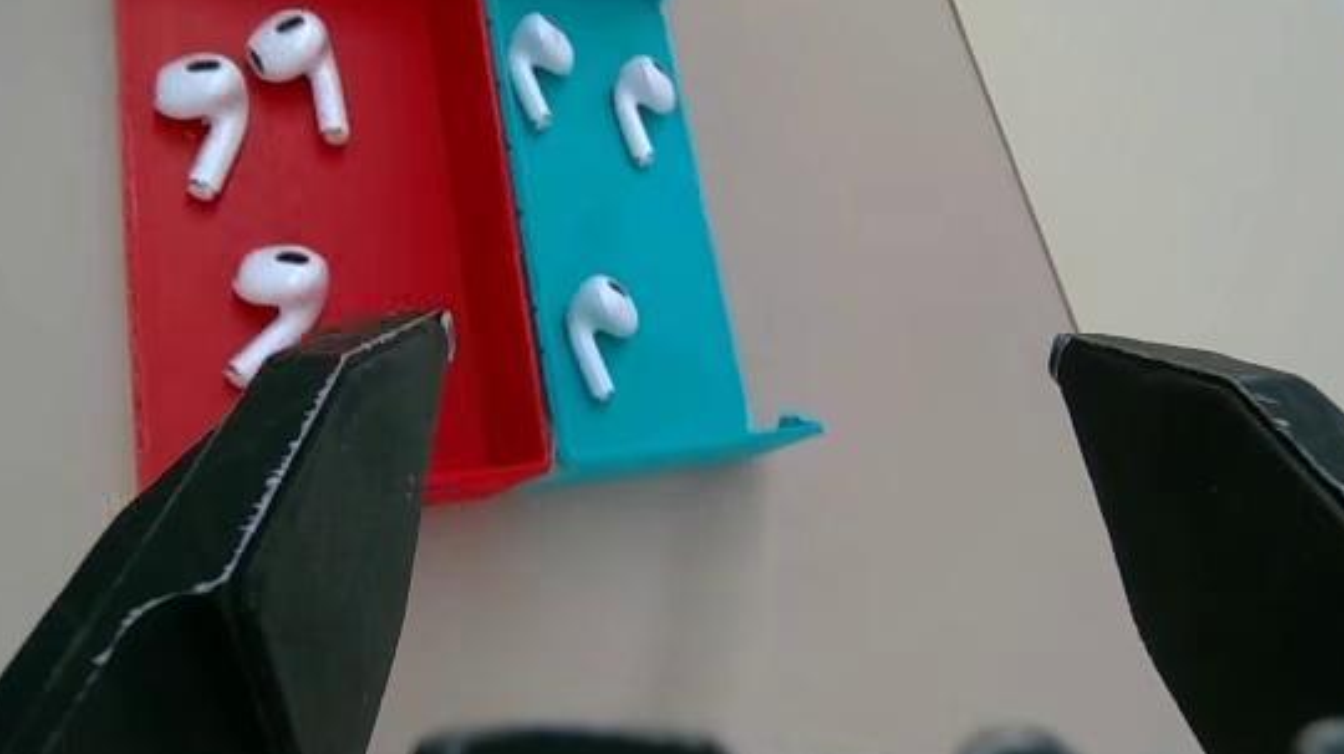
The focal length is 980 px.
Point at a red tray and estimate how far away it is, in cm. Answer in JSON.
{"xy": [414, 232], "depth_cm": 24.0}
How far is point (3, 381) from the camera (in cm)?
18.5
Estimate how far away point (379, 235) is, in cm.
23.5
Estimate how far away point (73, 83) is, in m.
0.21
